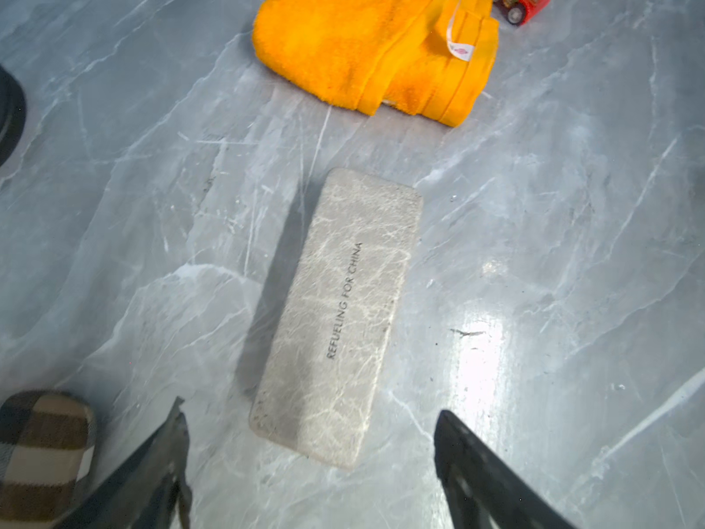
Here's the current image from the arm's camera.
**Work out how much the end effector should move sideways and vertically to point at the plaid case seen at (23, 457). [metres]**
0.16 to the left / 0.07 down

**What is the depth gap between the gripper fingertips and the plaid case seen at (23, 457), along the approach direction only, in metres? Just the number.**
0.04

